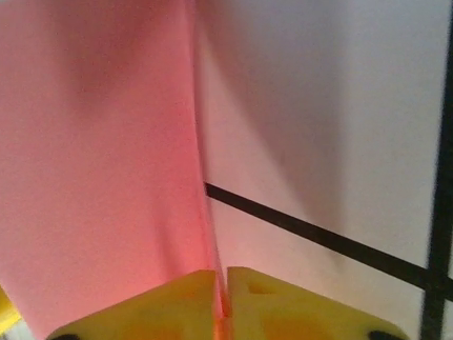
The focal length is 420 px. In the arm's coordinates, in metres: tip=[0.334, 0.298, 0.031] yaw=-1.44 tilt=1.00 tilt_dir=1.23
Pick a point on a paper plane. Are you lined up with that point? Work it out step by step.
Paper plane: pixel (63, 143)
Where the gripper would land if lowered vertically: (277, 271)
Error right in the picture ≈ -0.041 m
Error up in the picture ≈ 0.032 m
Picture right, in the arm's axes = (cos(yaw), sin(yaw)) = (cos(-1.44), sin(-1.44)) = (0.130, -0.991)
Picture up, in the arm's axes = (-sin(yaw), cos(yaw)) = (0.991, 0.130)
Move = error right × picture right + error up × picture up = -0.041 × (0.130, -0.991) + 0.032 × (0.991, 0.130) = (0.026, 0.045) m
Target = tip + move = (0.334, 0.298) + (0.026, 0.045) = (0.360, 0.343) m
Length of the move = √(0.026² + 0.045²) = 0.052 m
Lined up (within 0.02 m)? 0.052 ≥ 0.02, so no
